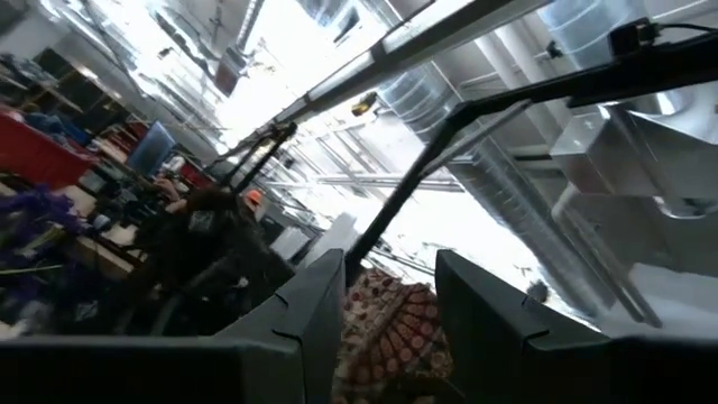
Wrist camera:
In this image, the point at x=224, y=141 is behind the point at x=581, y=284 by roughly 6.1 feet.
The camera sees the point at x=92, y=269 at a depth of 5.0 feet.
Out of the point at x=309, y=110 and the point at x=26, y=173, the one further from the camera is the point at x=309, y=110.
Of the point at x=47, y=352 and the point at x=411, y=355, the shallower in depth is the point at x=47, y=352.
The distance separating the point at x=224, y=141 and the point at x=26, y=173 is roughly 13.0 feet.
